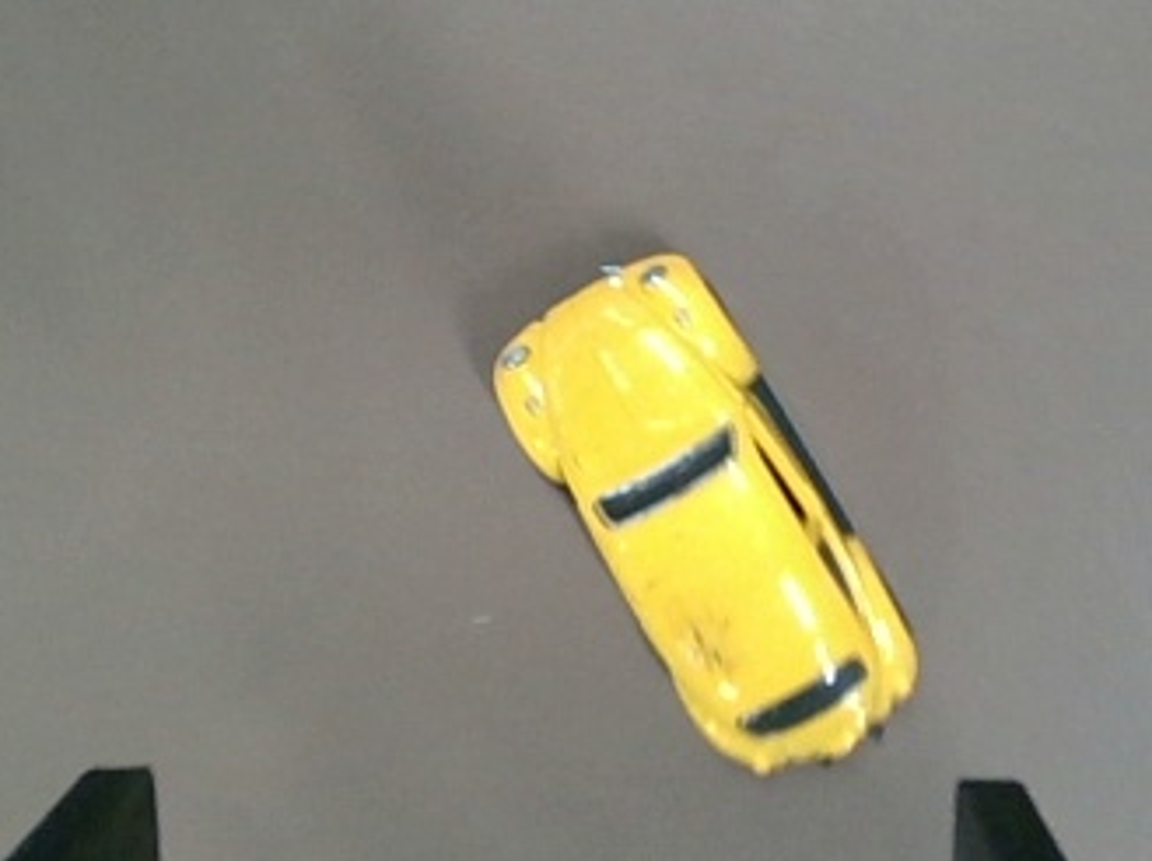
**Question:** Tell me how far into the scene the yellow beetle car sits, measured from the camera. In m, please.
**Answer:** 0.243

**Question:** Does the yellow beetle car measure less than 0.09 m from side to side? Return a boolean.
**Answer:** true

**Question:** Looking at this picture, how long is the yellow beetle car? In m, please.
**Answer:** 0.099

